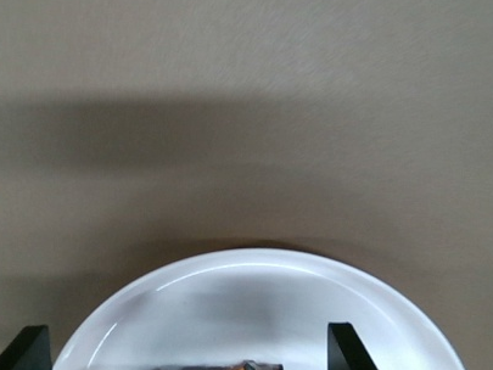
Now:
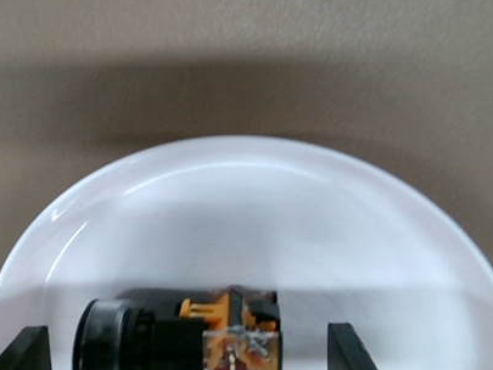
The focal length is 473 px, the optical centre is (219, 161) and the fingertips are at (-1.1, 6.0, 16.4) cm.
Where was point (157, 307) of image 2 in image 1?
out of view
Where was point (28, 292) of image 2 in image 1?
out of view
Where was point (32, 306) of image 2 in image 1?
out of view
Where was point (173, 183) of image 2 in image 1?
[196, 280]
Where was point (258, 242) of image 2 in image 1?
[267, 325]
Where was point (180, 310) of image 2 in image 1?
out of view
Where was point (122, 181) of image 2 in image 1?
[154, 282]
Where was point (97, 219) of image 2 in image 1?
[132, 312]
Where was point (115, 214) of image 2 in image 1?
[147, 306]
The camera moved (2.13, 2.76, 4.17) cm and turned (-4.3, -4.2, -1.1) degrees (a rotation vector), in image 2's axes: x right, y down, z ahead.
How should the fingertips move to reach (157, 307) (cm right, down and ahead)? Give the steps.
Match in image 1: out of view, so can't triangulate
Depth ≈ 17.1 cm
Right of the camera = (x - centre x) * depth / focal length = (157 - 219) * 17.1 / 473 = -2.2 cm
Down from the camera = (y - centre y) * depth / focal length = (307 - 161) * 17.1 / 473 = 5.3 cm
Offset = (right, down, depth) - fingertips = (-2.2, 5.3, 17.1) - (-1.1, 6.0, 16.4) = (-1.1, -0.7, 0.7) cm
Between the fingers? maybe
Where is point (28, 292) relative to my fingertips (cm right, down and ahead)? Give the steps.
Match in image 1: out of view, so can't triangulate
Depth ≈ 16.9 cm
Right of the camera = (x - centre x) * depth / focal length = (28 - 219) * 16.9 / 473 = -6.8 cm
Down from the camera = (y - centre y) * depth / focal length = (292 - 161) * 16.9 / 473 = 4.7 cm
Offset = (right, down, depth) - fingertips = (-6.8, 4.7, 16.9) - (-1.1, 6.0, 16.4) = (-5.7, -1.3, 0.5) cm
Between the fingers? no
